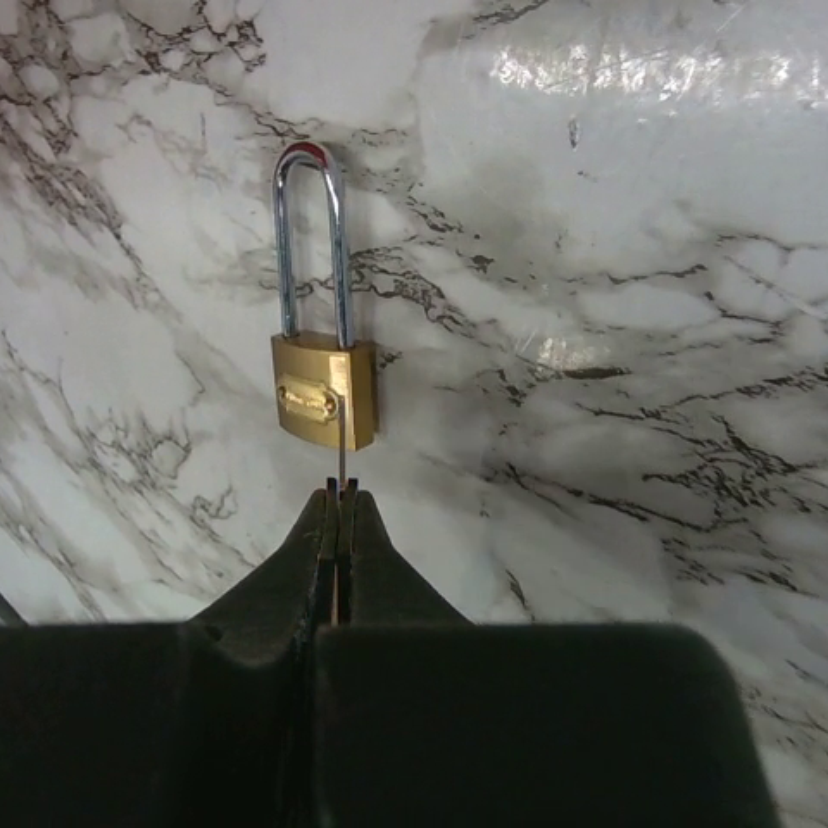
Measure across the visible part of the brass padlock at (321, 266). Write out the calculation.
Physical span ≈ 7.3 cm
Edge pixels: (317, 143), (327, 445)
Span in pixels = √((327 - 317)² + (445 - 143)²) = 302 px
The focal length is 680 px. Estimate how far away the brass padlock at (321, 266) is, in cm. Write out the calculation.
Distance from the camera = focal length · physical span / span in pixels = 680 · 7.3 / 302 = 16.4 cm
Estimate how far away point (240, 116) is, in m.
0.176
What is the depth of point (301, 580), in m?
0.095
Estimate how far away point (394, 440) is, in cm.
17.5
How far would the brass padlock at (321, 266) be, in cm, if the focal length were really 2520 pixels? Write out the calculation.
Distance from the camera = focal length · physical span / span in pixels = 2520 · 7.3 / 302 = 60.9 cm
